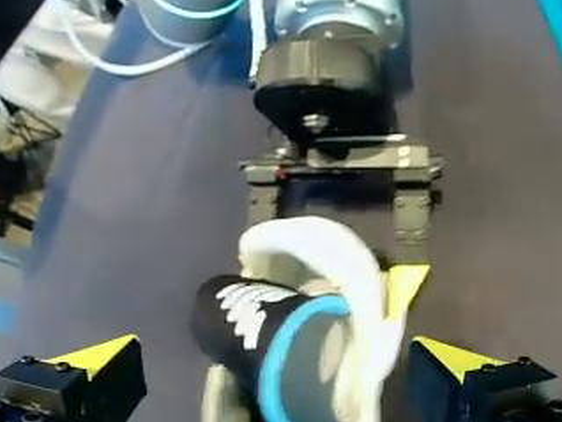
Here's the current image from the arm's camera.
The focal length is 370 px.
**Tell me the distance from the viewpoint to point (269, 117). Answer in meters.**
0.203 meters, roughly.

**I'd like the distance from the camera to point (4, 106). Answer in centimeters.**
Maybe 150.9 centimeters.

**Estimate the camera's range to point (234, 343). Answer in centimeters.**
It's 13.9 centimeters away.

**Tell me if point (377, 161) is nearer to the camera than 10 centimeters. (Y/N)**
N

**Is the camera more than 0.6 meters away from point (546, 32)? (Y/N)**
N

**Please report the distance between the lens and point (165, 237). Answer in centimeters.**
Roughly 34.2 centimeters from the viewpoint.

